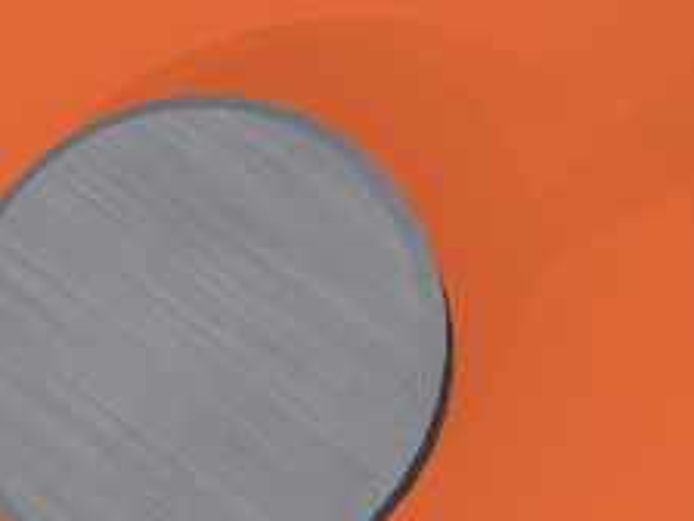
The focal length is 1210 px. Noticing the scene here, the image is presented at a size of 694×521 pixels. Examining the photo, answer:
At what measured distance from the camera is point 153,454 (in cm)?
19.8

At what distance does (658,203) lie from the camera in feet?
0.76

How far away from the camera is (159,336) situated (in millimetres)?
202

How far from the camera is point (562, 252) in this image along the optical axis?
23.1 centimetres

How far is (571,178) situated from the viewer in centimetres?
23.3
